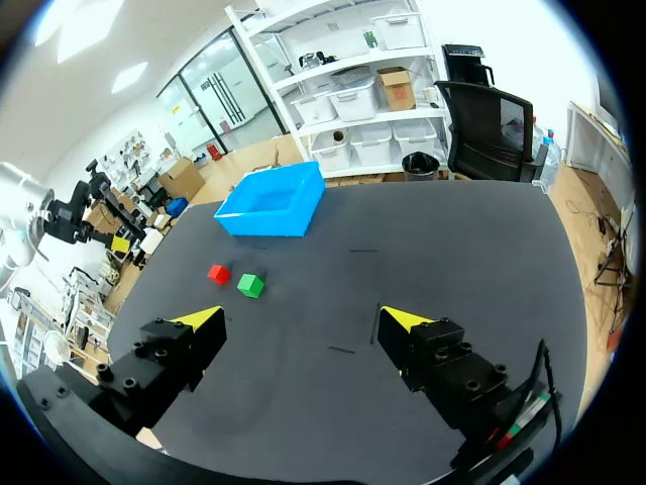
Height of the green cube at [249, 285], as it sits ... 29mm
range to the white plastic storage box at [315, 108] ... 1299mm
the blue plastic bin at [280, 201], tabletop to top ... 72mm
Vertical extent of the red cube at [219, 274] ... 29mm
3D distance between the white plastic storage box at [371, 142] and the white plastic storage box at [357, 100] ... 343mm
